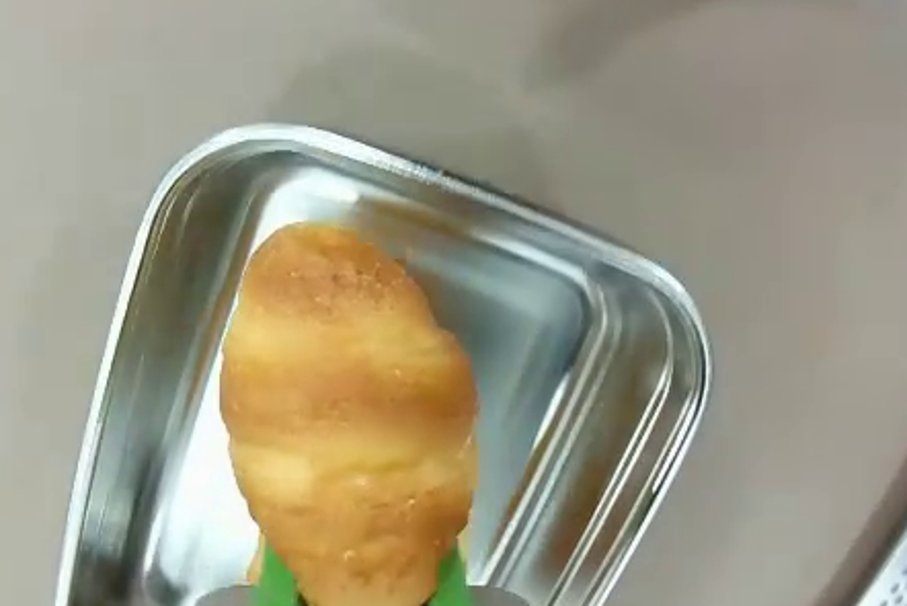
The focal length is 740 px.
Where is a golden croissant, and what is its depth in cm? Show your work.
Pixel: (347, 393)
Edges: (257, 519), (476, 474)
Span in the image = sqrt((476 - 257)^2 + (519 - 474)^2) = 224 px
Physical span: about 3.5 cm
Distance = focal length * physical span / span in the image = 740 * 3.5 / 224 = 11.6 cm
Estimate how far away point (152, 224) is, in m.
0.15
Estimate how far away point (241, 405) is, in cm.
11.4
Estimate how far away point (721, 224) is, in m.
0.19
